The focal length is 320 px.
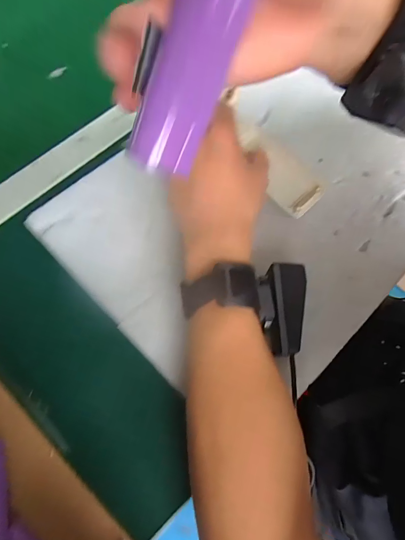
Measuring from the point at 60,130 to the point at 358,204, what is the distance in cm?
57.7

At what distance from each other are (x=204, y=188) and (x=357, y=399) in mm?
290

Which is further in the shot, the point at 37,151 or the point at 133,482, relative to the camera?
the point at 37,151

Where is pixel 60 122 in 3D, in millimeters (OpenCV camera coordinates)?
(-281, -281, 650)

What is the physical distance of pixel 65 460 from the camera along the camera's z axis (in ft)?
0.712

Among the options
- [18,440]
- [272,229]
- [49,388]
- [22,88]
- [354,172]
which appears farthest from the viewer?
[22,88]

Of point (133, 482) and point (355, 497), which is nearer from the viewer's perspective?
point (133, 482)

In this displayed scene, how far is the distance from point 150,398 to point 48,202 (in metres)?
0.206

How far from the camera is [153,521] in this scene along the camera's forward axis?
0.680 ft

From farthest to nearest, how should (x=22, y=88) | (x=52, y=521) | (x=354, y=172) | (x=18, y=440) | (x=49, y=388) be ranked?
(x=22, y=88)
(x=354, y=172)
(x=49, y=388)
(x=18, y=440)
(x=52, y=521)

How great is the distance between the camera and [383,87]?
19.5 cm

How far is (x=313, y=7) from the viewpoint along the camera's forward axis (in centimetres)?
16.6

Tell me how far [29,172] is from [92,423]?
0.865 feet

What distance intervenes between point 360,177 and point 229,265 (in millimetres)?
199

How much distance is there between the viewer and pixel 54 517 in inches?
7.70

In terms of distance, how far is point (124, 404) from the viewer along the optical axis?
0.799 ft

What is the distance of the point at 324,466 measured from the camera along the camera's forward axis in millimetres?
365

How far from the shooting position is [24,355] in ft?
0.844

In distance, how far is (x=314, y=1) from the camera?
163 mm

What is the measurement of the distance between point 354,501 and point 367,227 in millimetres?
285

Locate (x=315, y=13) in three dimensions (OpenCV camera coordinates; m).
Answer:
(0.050, -0.115, 0.169)

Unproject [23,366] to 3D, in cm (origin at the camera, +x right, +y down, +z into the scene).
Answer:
(-15.0, 8.2, 25.1)

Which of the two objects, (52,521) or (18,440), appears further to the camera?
(18,440)
